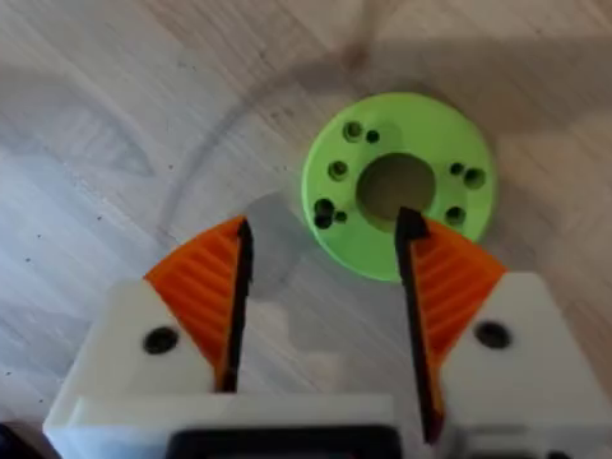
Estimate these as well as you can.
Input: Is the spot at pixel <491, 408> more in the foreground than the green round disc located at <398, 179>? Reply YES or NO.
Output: YES.
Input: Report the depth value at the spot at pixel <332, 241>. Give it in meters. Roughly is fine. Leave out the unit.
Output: 0.22
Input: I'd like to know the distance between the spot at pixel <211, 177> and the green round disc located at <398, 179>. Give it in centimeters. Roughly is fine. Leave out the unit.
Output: 10
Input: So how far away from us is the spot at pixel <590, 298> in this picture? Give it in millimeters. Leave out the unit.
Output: 235
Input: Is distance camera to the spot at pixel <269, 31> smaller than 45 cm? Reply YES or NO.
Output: YES.
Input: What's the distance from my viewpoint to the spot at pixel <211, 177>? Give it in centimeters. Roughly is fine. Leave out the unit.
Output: 24
